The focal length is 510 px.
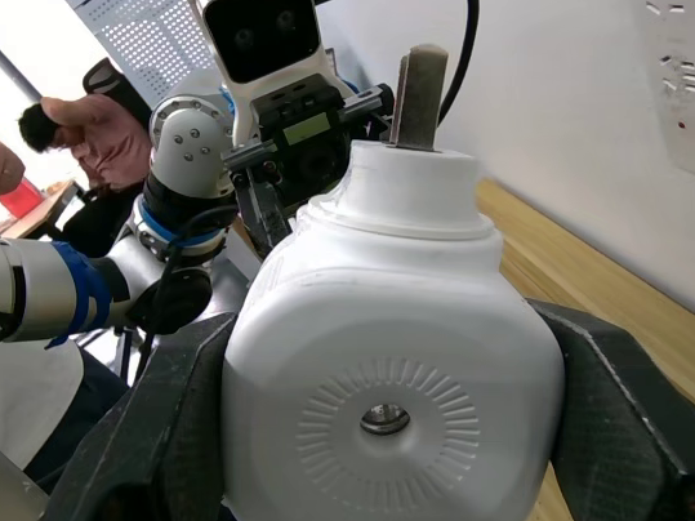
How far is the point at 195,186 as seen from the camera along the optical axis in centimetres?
31.8

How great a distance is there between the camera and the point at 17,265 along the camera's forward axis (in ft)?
1.008

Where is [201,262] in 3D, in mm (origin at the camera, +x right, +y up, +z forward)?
(-111, -2, 378)

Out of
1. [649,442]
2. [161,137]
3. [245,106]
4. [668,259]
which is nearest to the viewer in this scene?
[649,442]

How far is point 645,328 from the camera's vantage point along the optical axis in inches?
16.74

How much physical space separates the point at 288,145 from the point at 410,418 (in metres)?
0.144

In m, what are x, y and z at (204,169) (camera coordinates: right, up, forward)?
(-0.089, 0.056, 0.310)

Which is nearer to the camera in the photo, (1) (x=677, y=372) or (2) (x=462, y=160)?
(2) (x=462, y=160)

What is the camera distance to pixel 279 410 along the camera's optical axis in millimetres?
78

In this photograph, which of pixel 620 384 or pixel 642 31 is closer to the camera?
pixel 620 384

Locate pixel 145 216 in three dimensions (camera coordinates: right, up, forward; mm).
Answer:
(-140, 30, 342)

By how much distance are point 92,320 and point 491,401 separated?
0.340m

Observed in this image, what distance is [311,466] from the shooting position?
0.269 feet

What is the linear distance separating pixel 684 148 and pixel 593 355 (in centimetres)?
27.4

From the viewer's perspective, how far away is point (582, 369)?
79 millimetres

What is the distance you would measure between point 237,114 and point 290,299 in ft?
0.557

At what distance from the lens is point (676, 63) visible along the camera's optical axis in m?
0.255

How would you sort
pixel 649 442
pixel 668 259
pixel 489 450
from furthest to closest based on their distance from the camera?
pixel 668 259
pixel 489 450
pixel 649 442

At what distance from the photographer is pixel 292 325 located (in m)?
0.074

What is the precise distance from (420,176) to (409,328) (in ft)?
0.077

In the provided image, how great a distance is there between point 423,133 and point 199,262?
1.035 feet

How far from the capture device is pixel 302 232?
0.298 feet

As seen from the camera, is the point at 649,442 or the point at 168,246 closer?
the point at 649,442
